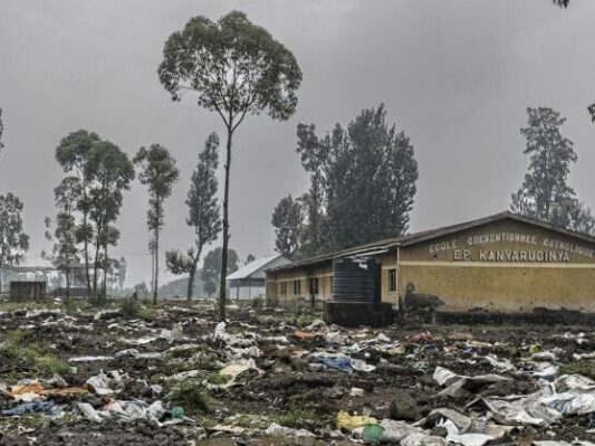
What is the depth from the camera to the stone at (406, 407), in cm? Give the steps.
Edge pixels: (388, 407), (420, 407)
True span parallel to the image plane ≈ 37.3 cm
Apparent span = 420 − 388 = 32 px
Focal length ≈ 810 px
Distance from the camera = focal length × true span ÷ apparent span = 810 × 37.3 ÷ 32 = 944.2 cm
